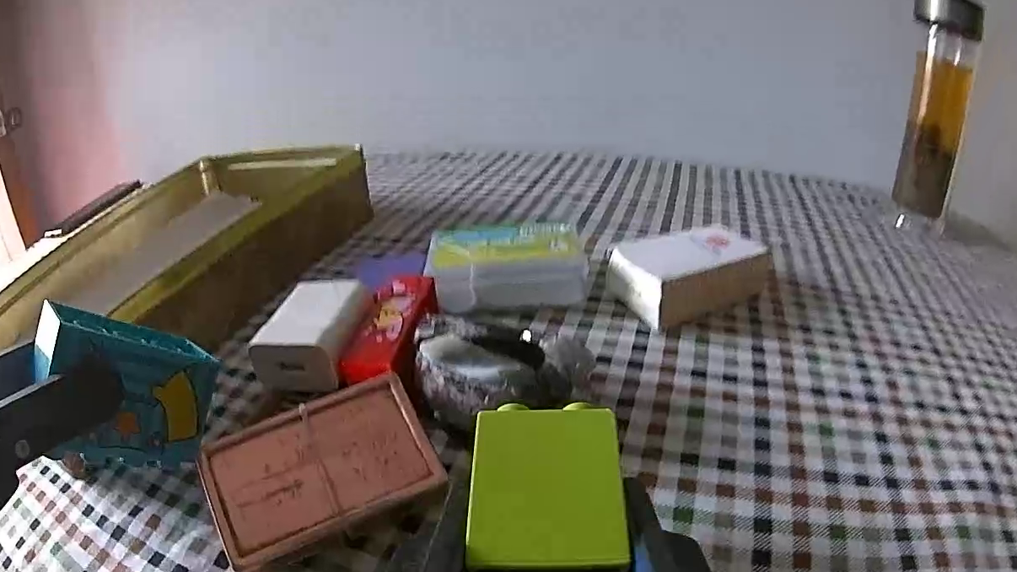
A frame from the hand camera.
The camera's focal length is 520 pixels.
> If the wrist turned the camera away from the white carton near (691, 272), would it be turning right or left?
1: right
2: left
2
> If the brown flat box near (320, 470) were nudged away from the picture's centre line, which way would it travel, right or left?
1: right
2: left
2
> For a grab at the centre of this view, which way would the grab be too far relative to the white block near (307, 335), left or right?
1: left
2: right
2
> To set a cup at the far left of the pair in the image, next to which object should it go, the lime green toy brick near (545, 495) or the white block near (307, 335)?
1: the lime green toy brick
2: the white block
2
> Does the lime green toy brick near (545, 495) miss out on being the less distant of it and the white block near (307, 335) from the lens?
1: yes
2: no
2
